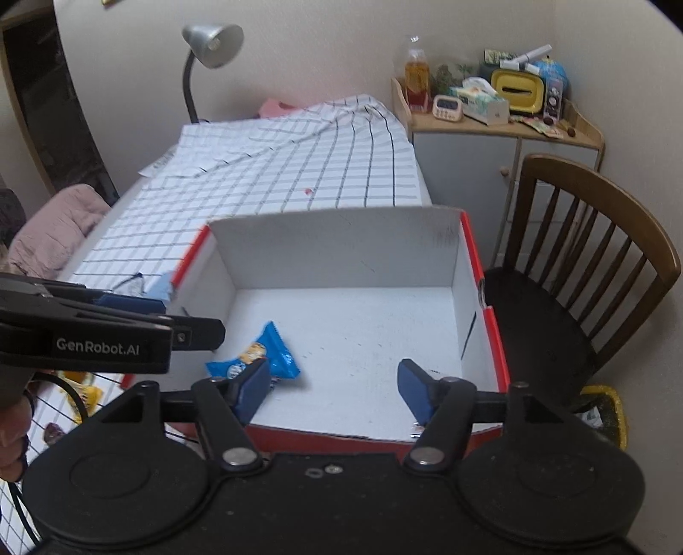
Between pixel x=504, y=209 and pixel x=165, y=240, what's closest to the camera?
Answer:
Pixel x=165, y=240
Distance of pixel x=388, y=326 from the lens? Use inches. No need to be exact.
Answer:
13 in
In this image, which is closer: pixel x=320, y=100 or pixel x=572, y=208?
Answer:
Pixel x=572, y=208
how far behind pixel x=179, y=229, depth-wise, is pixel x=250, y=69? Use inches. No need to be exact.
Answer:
13 in
